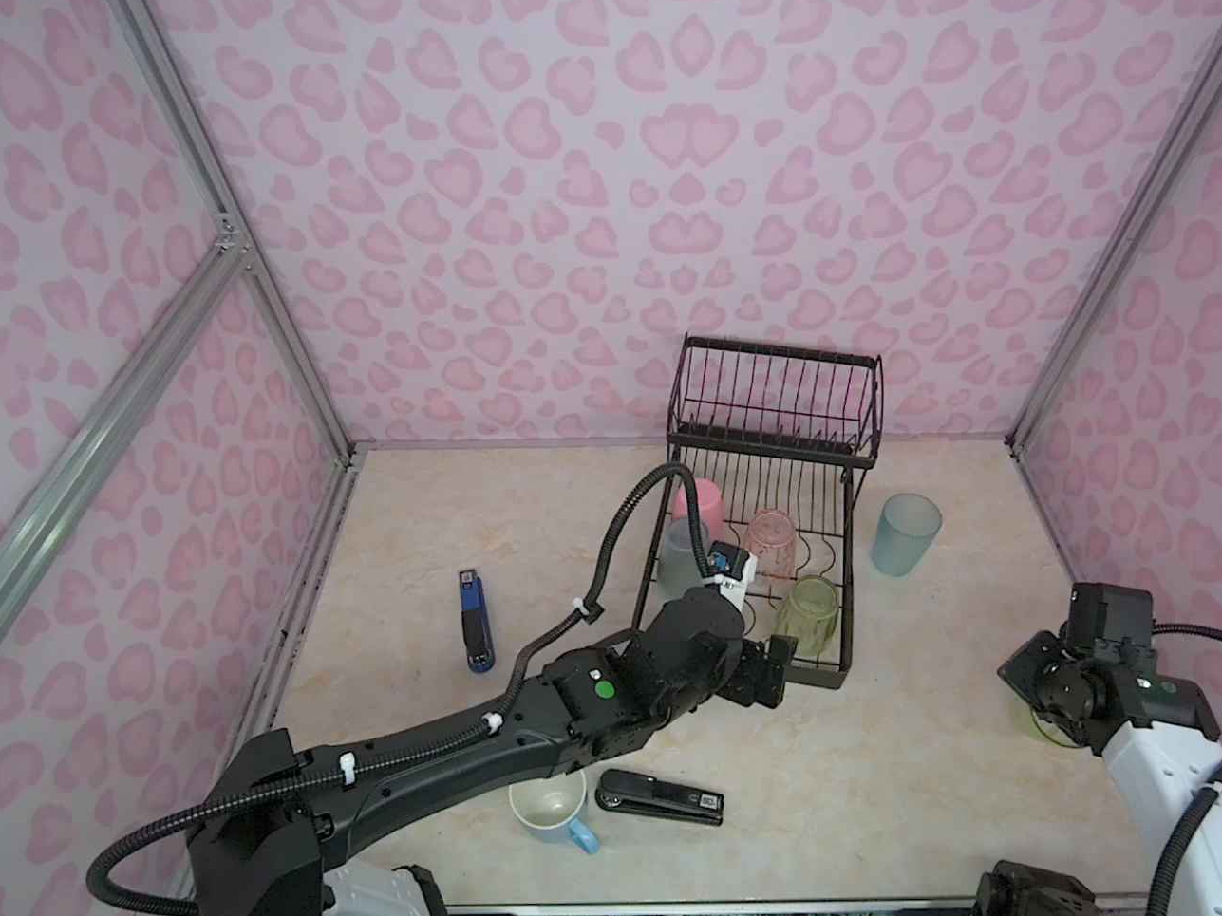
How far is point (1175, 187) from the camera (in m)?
0.891
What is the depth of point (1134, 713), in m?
0.531
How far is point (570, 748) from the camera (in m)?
0.513
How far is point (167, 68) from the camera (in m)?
0.785
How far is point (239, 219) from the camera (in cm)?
92.2
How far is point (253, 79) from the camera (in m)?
0.826
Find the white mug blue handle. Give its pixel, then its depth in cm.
(549, 811), 83.9 cm
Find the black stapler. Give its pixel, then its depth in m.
(618, 789), 0.806 m
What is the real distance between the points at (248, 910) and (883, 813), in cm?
68.7
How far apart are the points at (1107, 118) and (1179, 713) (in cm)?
73.1
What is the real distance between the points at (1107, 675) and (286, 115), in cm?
104.2
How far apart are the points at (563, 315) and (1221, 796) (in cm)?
92.7
